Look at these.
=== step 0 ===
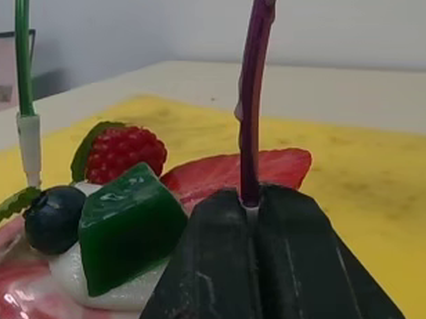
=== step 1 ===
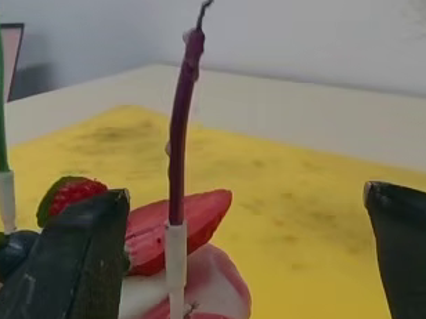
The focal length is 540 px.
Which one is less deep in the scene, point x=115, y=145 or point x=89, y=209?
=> point x=89, y=209
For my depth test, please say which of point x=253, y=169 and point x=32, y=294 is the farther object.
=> point x=253, y=169
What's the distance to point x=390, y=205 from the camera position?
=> 3.7 in
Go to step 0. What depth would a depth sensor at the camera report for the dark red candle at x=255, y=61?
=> 3.6 in
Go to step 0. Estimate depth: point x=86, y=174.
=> 5.5 in
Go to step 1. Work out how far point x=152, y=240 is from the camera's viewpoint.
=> 5.4 in
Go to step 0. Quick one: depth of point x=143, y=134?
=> 5.3 in
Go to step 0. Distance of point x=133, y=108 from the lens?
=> 21.8 in
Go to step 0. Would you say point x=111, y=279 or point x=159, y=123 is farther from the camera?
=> point x=159, y=123
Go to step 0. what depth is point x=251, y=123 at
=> 3.7 in
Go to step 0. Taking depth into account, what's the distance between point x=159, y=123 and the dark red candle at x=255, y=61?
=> 16.0 in
